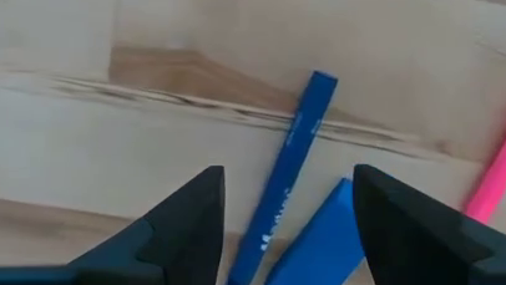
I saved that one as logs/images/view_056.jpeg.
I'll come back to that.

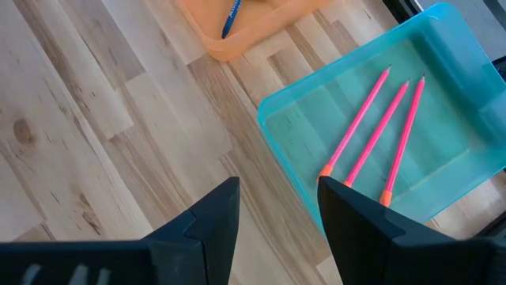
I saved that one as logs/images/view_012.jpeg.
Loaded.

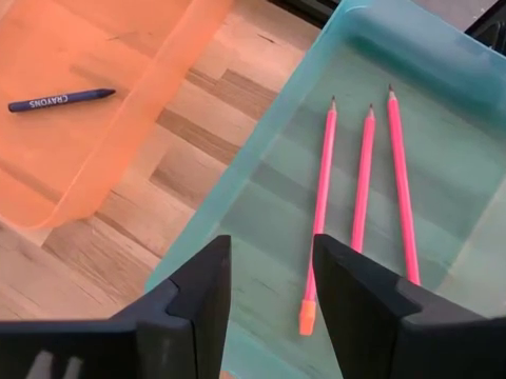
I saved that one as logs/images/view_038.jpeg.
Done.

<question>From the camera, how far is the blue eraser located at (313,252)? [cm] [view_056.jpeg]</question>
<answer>13.6 centimeters</answer>
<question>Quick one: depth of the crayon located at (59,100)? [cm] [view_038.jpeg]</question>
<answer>27.8 centimeters</answer>
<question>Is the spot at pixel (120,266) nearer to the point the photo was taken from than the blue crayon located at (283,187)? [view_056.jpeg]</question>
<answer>yes</answer>
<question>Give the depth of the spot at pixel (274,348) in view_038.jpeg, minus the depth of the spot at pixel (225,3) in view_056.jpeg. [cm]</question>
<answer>14.5 centimeters</answer>
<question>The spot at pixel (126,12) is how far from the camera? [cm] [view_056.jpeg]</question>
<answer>11.3 centimeters</answer>
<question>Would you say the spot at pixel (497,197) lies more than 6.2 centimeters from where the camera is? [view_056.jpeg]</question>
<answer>yes</answer>
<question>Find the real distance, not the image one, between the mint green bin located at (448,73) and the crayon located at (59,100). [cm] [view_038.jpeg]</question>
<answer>30.8 centimeters</answer>
